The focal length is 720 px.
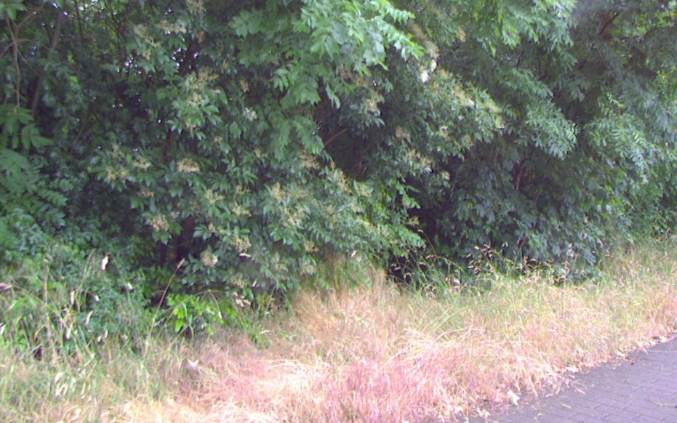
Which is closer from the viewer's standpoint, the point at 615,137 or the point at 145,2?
the point at 145,2

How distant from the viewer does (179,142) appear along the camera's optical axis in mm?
4765

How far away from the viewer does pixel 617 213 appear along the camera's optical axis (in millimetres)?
10553

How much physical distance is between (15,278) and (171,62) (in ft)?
5.17

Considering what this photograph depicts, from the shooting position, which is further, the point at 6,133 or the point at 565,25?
the point at 565,25

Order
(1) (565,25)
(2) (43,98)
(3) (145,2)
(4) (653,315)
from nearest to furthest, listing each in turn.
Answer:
(3) (145,2), (2) (43,98), (1) (565,25), (4) (653,315)

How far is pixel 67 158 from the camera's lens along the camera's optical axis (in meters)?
4.66

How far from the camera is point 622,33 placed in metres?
8.84

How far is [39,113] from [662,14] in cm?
609

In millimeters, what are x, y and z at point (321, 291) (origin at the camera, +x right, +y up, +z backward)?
(-163, -666, -6329)

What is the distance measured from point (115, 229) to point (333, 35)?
221cm

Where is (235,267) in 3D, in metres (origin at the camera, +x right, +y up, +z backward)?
(-0.72, -0.37, -4.99)

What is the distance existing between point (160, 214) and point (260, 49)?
1216 millimetres

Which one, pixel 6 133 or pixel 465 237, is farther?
pixel 465 237

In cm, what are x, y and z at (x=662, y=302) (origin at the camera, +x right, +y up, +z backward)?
(327, -89, -765)

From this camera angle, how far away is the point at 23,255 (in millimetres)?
4252

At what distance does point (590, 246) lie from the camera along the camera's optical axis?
9804 millimetres

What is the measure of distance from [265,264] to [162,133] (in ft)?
3.68

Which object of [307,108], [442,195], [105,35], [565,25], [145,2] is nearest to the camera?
[145,2]

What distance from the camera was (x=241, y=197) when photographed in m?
4.80

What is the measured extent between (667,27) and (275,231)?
4.94m

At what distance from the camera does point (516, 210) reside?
8848 millimetres

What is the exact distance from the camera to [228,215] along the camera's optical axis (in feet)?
14.8
